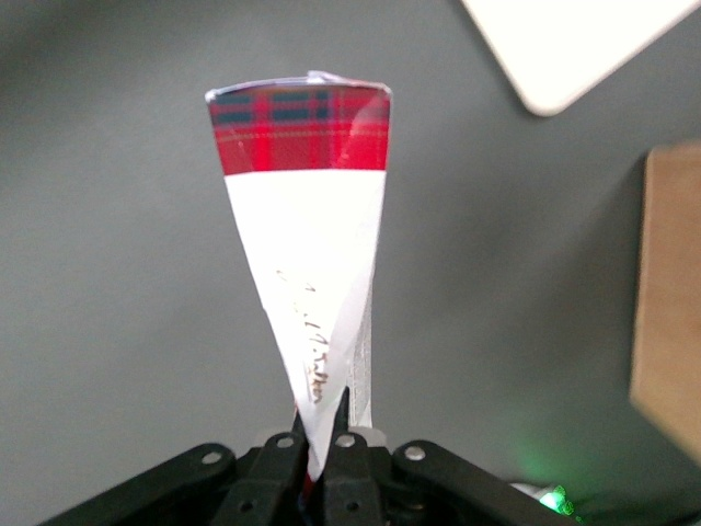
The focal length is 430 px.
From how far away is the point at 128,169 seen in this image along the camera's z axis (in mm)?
487

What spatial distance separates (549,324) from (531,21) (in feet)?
1.23

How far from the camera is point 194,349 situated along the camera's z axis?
1.842 ft

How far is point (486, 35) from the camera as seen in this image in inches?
18.23

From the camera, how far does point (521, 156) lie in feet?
1.67

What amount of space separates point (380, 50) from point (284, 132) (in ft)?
1.33

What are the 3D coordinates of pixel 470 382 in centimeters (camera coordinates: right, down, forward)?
(16.6, 16.2, 60.3)

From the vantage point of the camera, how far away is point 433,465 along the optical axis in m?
0.10

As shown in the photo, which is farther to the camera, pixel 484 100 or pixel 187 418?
pixel 187 418

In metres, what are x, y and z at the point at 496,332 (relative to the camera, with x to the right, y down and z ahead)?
(0.196, 0.087, 0.580)

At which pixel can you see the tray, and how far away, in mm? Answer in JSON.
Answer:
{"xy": [570, 45], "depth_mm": 471}

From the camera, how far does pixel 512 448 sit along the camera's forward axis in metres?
0.64

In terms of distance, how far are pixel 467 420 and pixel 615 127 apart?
1.422ft

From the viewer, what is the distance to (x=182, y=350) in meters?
0.56

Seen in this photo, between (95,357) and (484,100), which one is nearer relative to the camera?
(484,100)

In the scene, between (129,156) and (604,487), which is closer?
(129,156)

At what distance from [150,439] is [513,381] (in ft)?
1.72

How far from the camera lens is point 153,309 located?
541 mm
